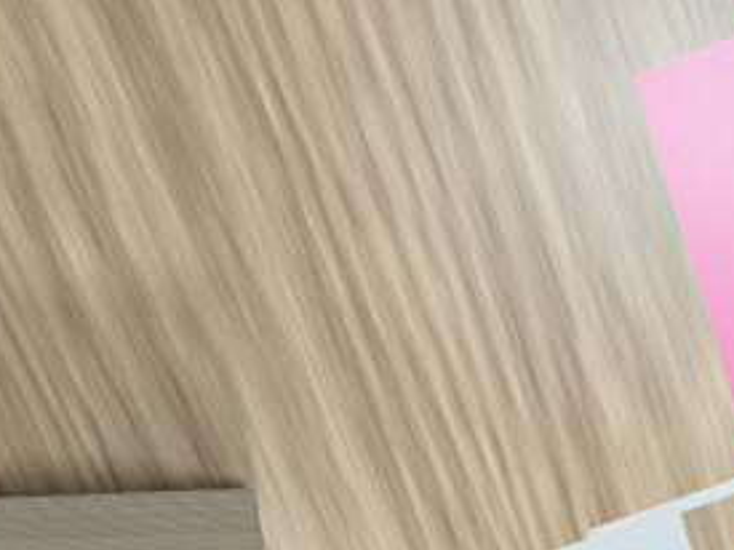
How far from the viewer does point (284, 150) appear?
243mm

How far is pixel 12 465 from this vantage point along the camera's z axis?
0.841 feet

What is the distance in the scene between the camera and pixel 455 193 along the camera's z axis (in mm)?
252

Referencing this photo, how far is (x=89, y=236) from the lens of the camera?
0.242 meters

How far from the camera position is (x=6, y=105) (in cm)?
23.1

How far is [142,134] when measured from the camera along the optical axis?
237 mm
